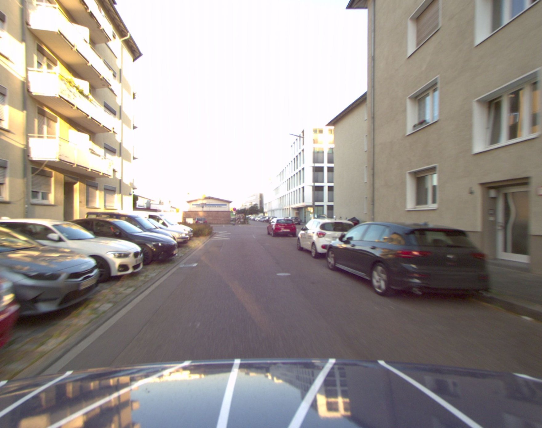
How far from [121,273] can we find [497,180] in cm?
989

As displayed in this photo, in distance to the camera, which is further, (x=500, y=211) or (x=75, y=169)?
(x=75, y=169)

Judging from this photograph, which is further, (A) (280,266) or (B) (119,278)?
(A) (280,266)

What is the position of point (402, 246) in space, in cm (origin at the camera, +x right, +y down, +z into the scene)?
(237, 61, 552)

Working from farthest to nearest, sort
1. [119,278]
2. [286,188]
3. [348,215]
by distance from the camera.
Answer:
[286,188], [348,215], [119,278]

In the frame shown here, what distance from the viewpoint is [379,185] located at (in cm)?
1454

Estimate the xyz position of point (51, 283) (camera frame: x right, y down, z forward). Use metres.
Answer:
(-3.17, 1.00, 3.62)

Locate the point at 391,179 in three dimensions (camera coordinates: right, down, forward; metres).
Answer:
(5.28, -1.55, 13.44)

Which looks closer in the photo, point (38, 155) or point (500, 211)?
point (500, 211)

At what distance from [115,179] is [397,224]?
18161 mm

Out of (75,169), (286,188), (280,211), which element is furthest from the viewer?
(280,211)

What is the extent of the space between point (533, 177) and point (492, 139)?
1.96 m

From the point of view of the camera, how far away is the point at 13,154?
9.96 m

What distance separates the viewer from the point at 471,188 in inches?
356

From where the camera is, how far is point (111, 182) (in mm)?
18561

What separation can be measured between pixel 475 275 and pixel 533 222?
3.61m

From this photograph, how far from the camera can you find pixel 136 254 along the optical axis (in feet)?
22.9

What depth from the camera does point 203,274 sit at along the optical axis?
8.15 metres

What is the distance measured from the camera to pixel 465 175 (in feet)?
30.6

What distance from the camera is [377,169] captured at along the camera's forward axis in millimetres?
14757

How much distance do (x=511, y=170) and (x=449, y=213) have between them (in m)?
2.36

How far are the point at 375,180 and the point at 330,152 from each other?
126ft

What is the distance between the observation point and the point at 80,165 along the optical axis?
1274 centimetres
